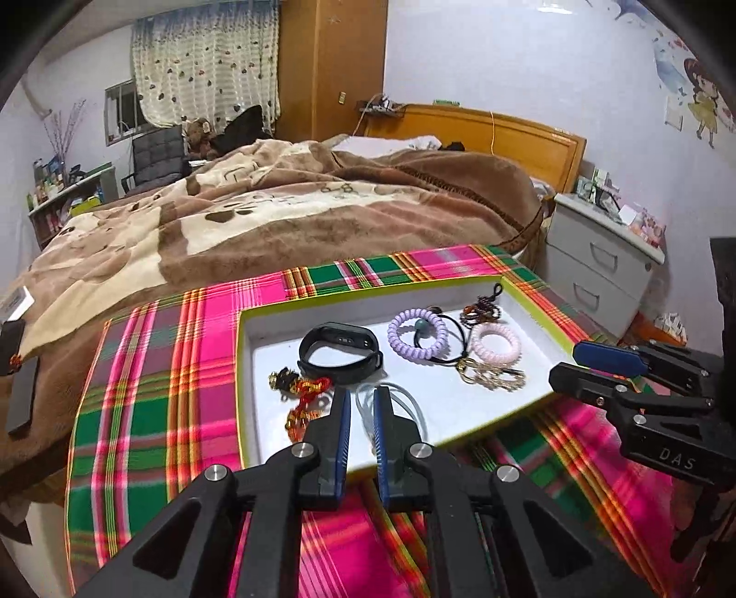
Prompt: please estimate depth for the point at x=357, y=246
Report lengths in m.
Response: ~0.53m

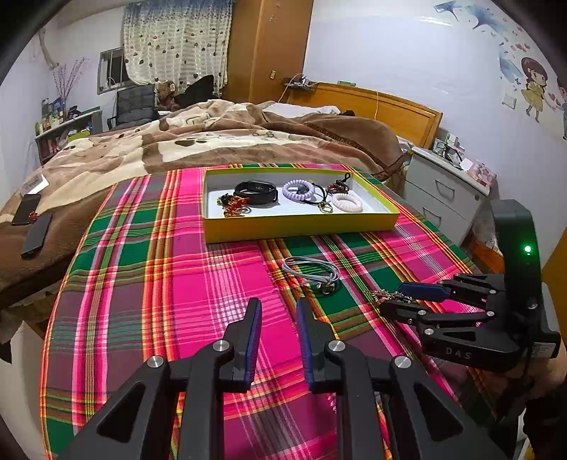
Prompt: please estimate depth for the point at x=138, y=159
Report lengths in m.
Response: ~0.57m

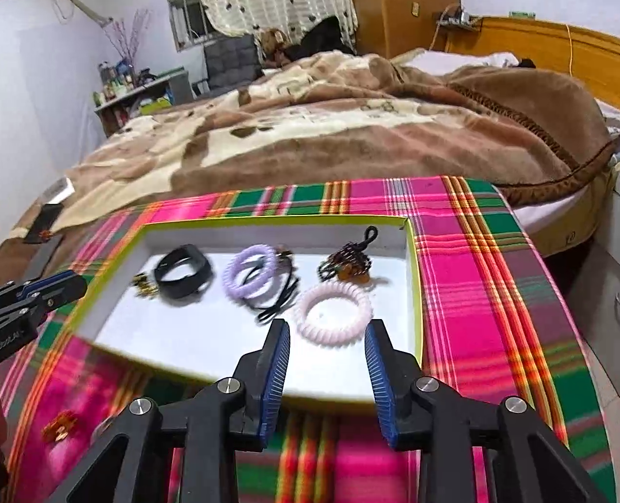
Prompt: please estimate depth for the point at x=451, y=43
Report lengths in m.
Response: ~1.39m

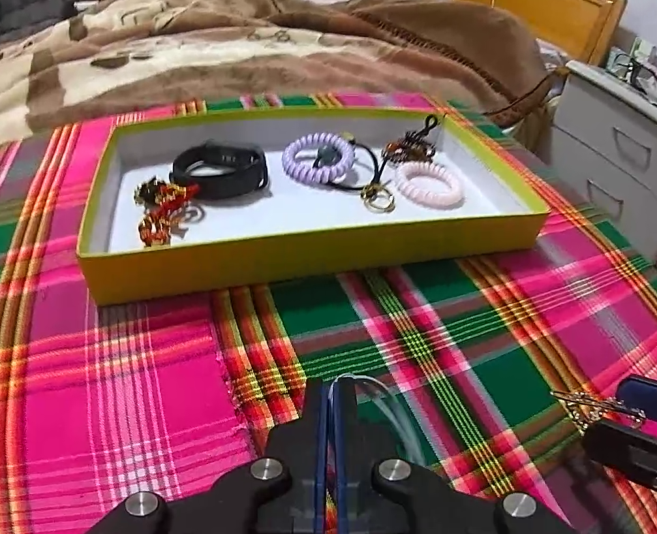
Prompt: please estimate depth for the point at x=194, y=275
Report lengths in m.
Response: ~0.18m

